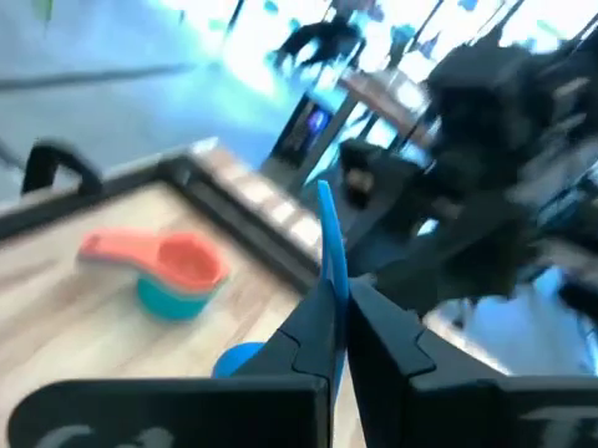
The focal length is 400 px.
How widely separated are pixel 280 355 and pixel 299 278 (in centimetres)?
51.4

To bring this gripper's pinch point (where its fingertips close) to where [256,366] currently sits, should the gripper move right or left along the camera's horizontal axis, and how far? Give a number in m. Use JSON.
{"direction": "left", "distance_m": 0.017}

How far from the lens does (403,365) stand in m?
0.062

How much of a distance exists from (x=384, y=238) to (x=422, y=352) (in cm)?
17.6

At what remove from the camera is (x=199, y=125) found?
256.3cm

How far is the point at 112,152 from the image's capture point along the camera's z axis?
192.2 cm

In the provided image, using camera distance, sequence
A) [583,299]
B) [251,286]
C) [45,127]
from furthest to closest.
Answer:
[45,127]
[251,286]
[583,299]

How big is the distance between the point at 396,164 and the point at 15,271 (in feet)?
1.199

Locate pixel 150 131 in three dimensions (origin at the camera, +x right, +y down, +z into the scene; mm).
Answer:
(-820, -511, 2228)

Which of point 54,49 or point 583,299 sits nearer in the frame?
point 583,299

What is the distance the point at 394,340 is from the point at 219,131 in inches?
106.62

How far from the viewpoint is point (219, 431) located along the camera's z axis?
3.6 cm

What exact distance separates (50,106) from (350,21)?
2.729 meters

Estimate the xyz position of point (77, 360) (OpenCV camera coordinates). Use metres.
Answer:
(-0.197, 0.121, 0.357)

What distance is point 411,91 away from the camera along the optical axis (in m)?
2.154

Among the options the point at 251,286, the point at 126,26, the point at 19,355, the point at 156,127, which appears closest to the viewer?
the point at 19,355

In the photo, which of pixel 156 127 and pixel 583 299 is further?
pixel 156 127

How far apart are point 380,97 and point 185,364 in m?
1.679

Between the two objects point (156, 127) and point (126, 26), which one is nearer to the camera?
point (156, 127)

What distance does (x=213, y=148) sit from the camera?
0.729 m

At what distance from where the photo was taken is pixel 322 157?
222.5 centimetres

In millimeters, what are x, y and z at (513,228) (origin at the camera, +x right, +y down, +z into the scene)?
(107, 2, 199)

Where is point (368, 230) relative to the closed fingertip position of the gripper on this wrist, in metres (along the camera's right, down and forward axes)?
(0.028, -0.016, 0.118)

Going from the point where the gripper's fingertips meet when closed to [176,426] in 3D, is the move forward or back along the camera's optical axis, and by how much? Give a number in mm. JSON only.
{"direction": "back", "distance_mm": 73}

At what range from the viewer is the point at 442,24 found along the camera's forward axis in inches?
133.75

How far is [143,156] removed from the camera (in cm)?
202.8

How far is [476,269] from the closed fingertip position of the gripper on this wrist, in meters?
0.142
